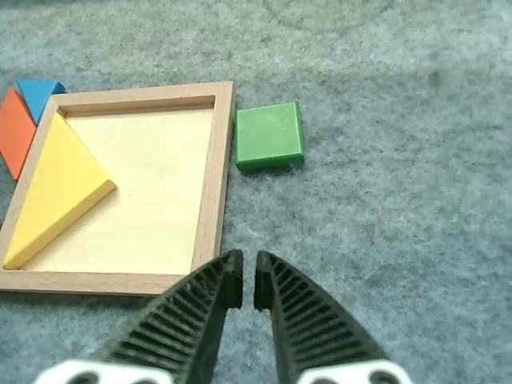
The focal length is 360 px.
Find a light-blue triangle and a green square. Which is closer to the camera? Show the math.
Light-blue triangle: pixel (36, 91), depth ≈ 23.1 cm
Green square: pixel (269, 131), depth ≈ 18.7 cm
Compare the depths: 18.7 < 23.1
Answer: green square
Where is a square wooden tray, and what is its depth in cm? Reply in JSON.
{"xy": [154, 236], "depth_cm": 18.2}
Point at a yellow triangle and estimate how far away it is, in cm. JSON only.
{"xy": [70, 182], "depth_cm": 19.5}
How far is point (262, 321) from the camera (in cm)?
15.9
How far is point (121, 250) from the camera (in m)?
0.182
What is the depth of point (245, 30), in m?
0.235
